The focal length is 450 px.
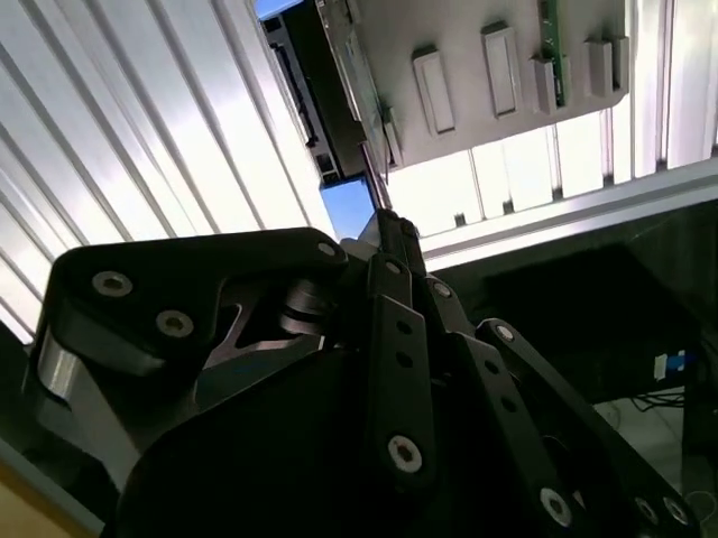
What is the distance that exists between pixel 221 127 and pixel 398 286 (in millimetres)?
271

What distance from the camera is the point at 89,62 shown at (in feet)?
1.019

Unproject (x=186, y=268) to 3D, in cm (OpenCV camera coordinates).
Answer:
(-3.3, 0.0, 8.6)

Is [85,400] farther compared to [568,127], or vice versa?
[568,127]

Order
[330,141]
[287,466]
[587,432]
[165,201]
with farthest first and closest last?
[165,201], [330,141], [587,432], [287,466]

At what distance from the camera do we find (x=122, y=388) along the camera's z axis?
7.1cm

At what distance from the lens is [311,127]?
0.180 m

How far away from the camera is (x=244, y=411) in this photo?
0.068 m

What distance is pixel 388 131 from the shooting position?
0.953 feet

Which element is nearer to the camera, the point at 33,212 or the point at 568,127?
the point at 568,127

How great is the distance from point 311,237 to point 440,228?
0.274m

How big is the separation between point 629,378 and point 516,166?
97.6 centimetres

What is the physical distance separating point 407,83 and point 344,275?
0.755 ft

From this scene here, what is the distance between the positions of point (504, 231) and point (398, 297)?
0.955 ft

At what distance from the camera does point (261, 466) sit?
0.061 meters

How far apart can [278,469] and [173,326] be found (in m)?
0.030

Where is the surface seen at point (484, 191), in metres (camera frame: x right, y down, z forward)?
(0.101, -0.061, 0.357)

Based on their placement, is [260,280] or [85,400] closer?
[85,400]

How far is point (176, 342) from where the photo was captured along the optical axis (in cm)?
7.1

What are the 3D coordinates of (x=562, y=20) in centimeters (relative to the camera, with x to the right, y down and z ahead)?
(13.1, -15.8, 28.2)

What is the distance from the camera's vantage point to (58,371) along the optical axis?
0.076m

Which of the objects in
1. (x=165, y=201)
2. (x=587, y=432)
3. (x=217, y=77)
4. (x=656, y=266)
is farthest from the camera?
(x=656, y=266)

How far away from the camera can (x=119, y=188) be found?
362 mm
